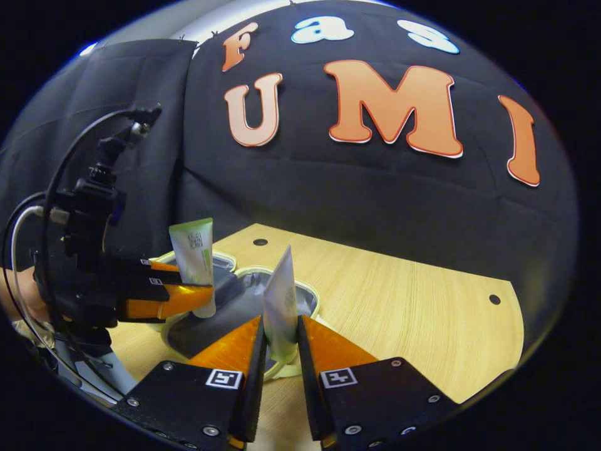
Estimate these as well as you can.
**Depth-wise, which is further back, the suitcase at column 244, row 294 or the spot at pixel column 269, row 199?**
The spot at pixel column 269, row 199

**What's the depth of the spot at pixel column 364, row 121 in this frame?**
Approximately 17.1 in

**In terms of distance to the camera, which is greater: the spot at pixel column 325, row 193 or the spot at pixel column 317, row 344?**
The spot at pixel column 325, row 193

**which is deeper the spot at pixel column 309, row 209 or the spot at pixel column 278, row 377**
The spot at pixel column 309, row 209

**Report the depth value at the spot at pixel column 272, row 113.**
Approximately 21.6 in

**How far from the suitcase at column 244, row 294 is the spot at pixel column 325, row 193?**
Approximately 15.6 in

**The spot at pixel column 269, row 199 and the spot at pixel column 309, row 209: distance?**
Approximately 6.5 in

